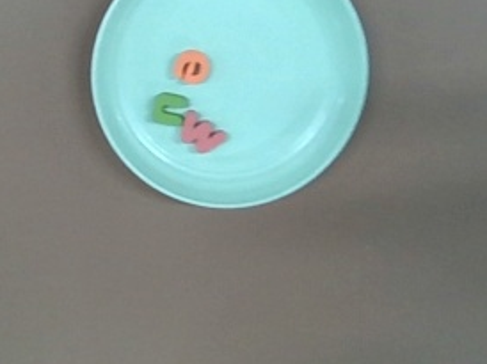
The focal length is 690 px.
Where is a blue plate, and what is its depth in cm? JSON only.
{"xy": [246, 0], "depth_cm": 50.2}
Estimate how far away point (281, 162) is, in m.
0.529
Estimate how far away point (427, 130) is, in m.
0.529
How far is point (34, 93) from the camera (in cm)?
52.7
